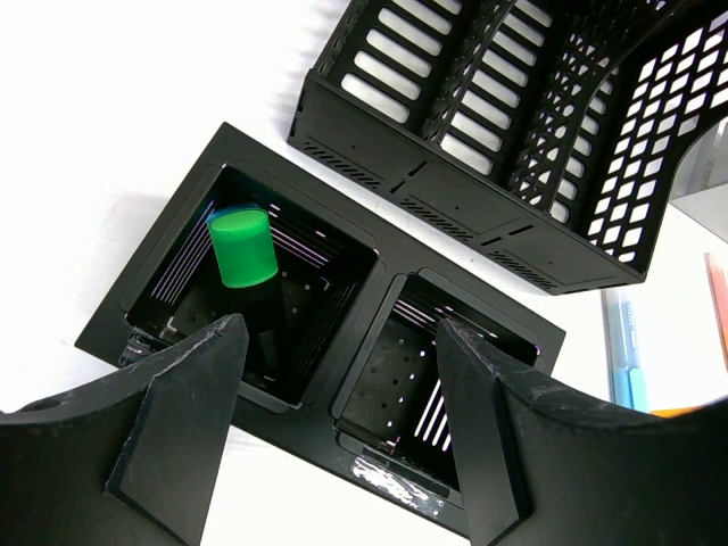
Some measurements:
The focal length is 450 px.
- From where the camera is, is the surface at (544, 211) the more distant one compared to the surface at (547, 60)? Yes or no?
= no
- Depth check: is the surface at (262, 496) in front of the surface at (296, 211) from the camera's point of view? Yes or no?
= no
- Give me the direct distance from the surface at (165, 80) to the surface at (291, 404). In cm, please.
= 25.7
